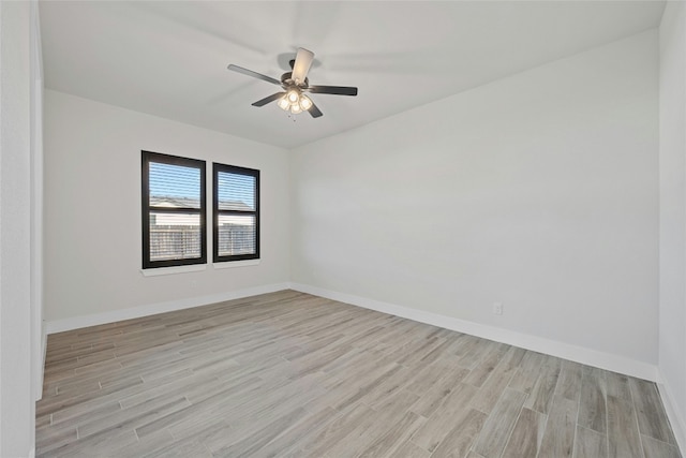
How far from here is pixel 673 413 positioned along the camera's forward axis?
1.75 meters

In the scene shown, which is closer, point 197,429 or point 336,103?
point 197,429

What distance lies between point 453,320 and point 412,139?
2363 millimetres

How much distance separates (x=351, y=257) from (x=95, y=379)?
321 cm

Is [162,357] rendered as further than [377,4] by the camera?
Yes

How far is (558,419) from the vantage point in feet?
5.92

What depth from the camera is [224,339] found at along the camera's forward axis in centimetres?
305

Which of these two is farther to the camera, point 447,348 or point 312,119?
point 312,119

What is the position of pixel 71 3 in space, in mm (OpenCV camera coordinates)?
(-1936, -1603, 1966)

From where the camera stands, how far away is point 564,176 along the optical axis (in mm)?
2588

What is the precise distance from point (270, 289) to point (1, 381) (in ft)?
14.9

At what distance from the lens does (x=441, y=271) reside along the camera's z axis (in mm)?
3434

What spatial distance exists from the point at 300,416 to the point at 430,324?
2192 mm

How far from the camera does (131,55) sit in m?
2.54

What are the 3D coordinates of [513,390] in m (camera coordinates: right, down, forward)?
(1.31, 1.24, 2.11)

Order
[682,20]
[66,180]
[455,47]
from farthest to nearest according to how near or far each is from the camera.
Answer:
[66,180] → [455,47] → [682,20]

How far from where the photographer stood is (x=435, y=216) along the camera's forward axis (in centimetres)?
348

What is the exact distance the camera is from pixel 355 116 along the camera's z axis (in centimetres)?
393

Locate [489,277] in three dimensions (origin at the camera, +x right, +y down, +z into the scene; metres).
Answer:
(1.62, 0.53, 3.05)

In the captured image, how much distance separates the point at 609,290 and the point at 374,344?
2.16m

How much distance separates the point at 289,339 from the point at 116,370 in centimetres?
153

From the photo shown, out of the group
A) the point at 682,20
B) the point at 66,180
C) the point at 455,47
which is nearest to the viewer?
the point at 682,20

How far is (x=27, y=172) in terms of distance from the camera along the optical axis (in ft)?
4.08
